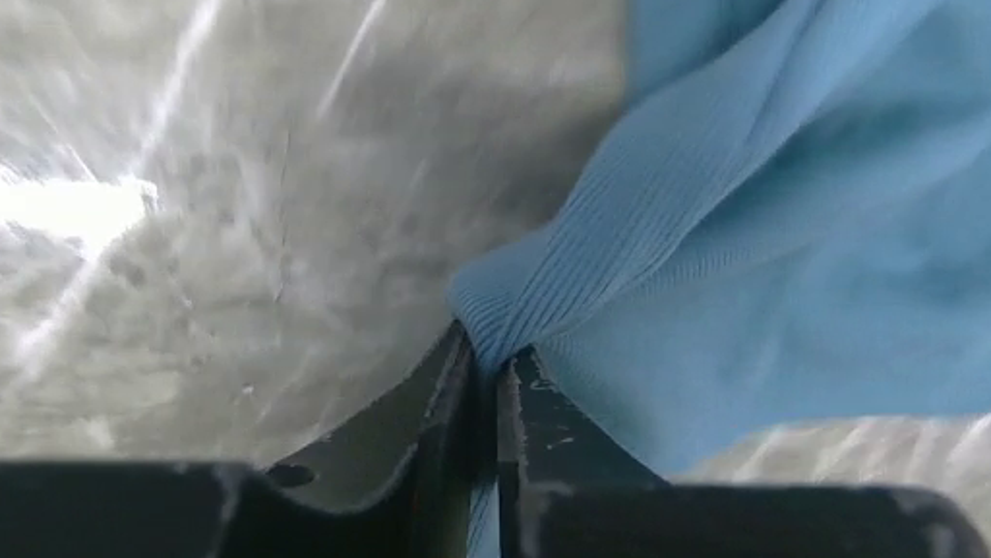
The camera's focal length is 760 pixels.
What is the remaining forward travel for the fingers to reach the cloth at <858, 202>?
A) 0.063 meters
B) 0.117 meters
A)
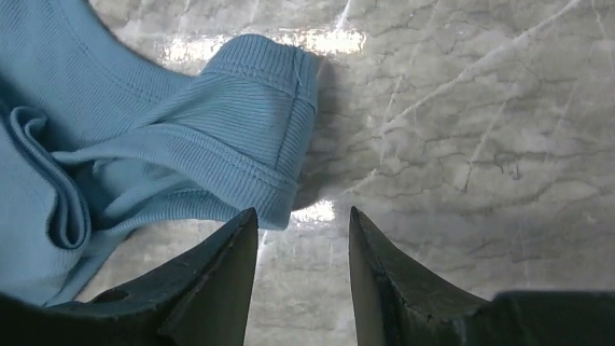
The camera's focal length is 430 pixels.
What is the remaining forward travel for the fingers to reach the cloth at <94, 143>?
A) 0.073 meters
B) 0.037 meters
A)
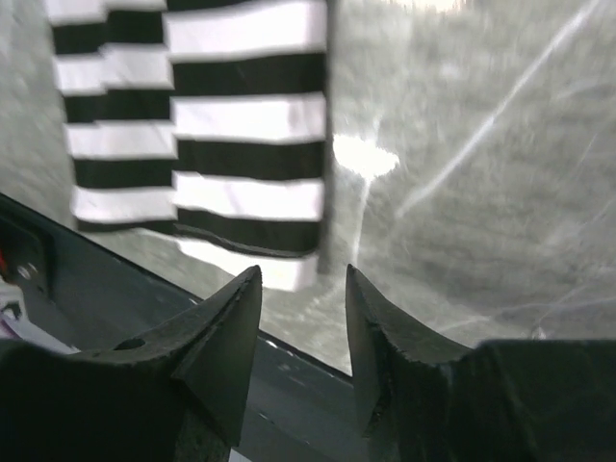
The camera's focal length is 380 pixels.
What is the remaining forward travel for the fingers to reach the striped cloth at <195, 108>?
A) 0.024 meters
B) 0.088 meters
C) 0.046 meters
B)
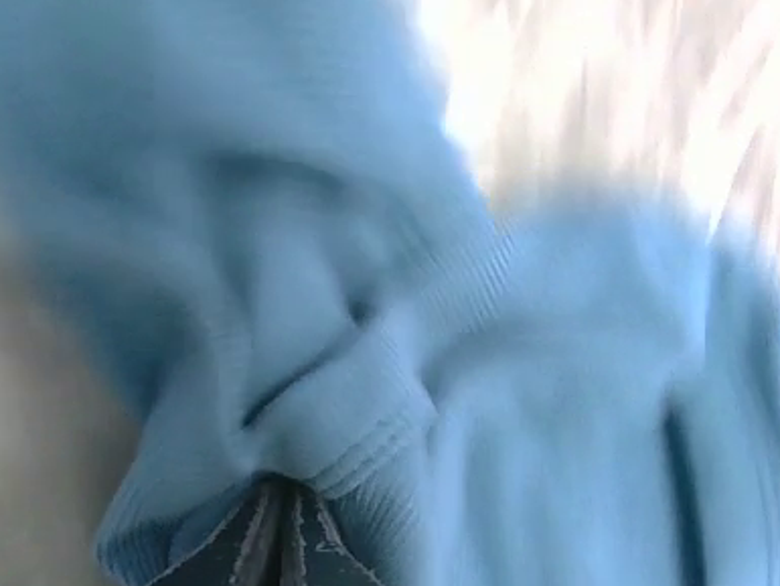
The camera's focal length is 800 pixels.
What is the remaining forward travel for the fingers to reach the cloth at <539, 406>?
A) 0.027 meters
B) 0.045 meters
B)
